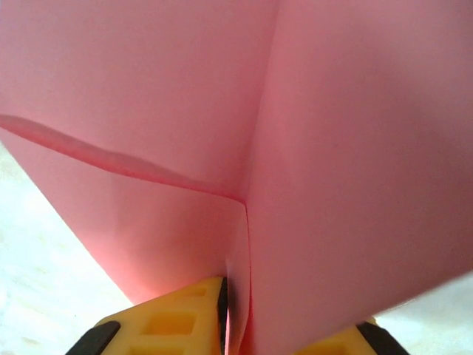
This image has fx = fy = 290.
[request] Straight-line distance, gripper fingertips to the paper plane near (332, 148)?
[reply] about 58 millimeters
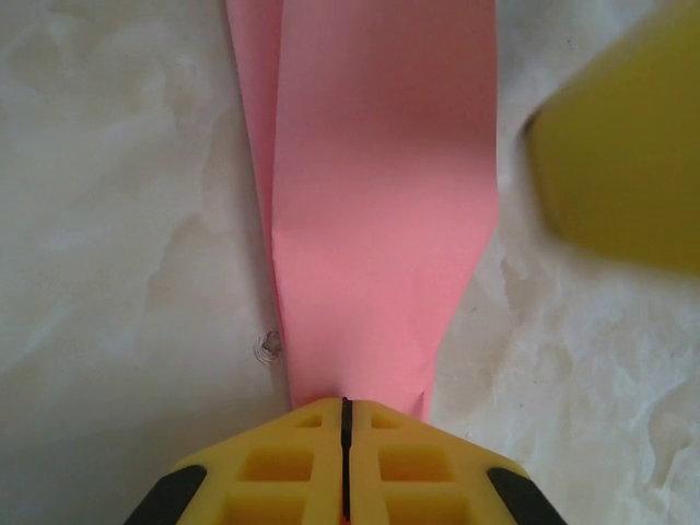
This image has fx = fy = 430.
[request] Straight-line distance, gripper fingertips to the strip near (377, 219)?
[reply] about 47 millimeters
